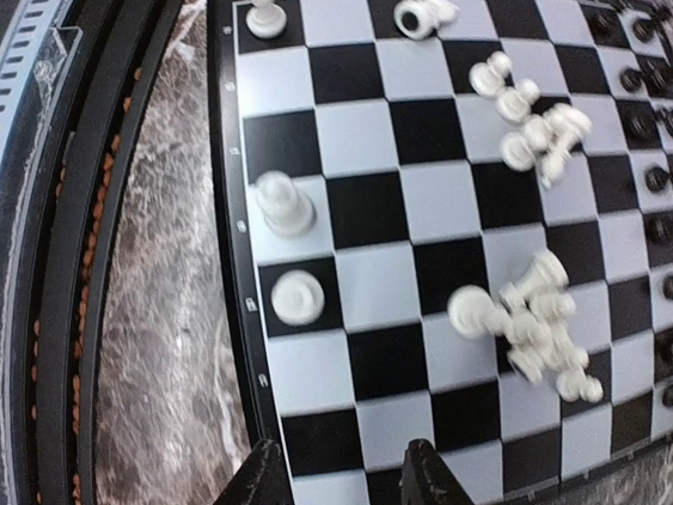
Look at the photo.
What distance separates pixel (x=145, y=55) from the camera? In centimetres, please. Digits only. 18.7
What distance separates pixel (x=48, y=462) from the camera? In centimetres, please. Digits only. 16.7
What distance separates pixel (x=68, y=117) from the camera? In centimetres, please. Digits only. 18.1
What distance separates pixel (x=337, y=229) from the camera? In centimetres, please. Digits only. 16.5
